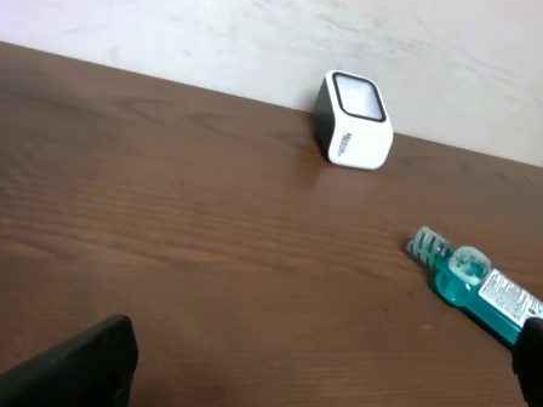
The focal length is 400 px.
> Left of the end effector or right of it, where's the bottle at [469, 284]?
right
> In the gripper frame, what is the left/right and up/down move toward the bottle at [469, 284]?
13.3 cm to the right, 15.1 cm down
